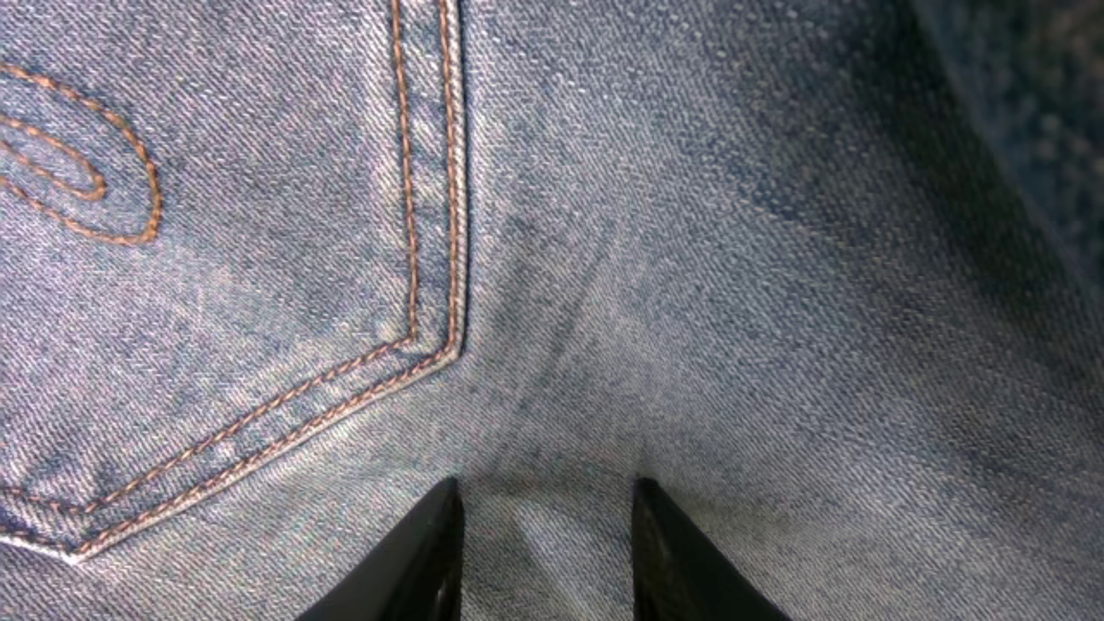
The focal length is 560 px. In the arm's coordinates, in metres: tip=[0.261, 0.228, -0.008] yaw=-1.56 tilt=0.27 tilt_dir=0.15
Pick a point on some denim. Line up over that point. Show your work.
Denim: at (784, 326)
Where the gripper would land: (549, 484)
Error right in the image ~ 0.039 m
Error up in the image ~ 0.031 m
Image right, in the arm's axes = (cos(yaw), sin(yaw)) = (cos(-1.56), sin(-1.56)) = (0.011, -1.000)
Image up, in the arm's axes = (-sin(yaw), cos(yaw)) = (1.000, 0.011)
Move = error right * image right + error up * image up = 0.039 * (0.011, -1.000) + 0.031 * (1.000, 0.011) = (0.031, -0.039) m
New position = tip + move = (0.261, 0.228) + (0.031, -0.039) = (0.292, 0.189) m
Length of the move = sqrt(0.031**2 + (-0.039)**2) = 0.050 m
Already lined up (within 0.02 m)? 0.050 >= 0.02, so no
